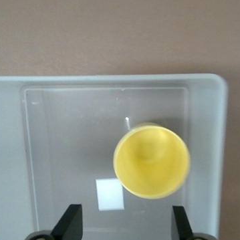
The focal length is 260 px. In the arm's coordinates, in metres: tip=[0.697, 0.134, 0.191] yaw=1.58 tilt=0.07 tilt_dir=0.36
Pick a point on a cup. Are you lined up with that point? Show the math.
Cup: pixel (151, 160)
Where the gripper would land: (131, 163)
Offset right in the picture: about 0.026 m
Offset up in the picture: about -0.007 m
Picture right, in the arm's axes = (cos(yaw), sin(yaw)) = (cos(1.58), sin(1.58)) = (-0.009, 1.000)
Picture up, in the arm's axes = (-sin(yaw), cos(yaw)) = (-1.000, -0.009)
Move = offset right * picture right + offset up * picture up = 0.026 * (-0.009, 1.000) + (-0.007) * (-1.000, -0.009) = (0.007, 0.026) m
Target = tip + move = (0.697, 0.134) + (0.007, 0.026) = (0.704, 0.160) m
Distance to move = sqrt(0.007^2 + 0.026^2) = 0.027 m
Lined up (within 0.02 m)? 0.027 >= 0.02, so no
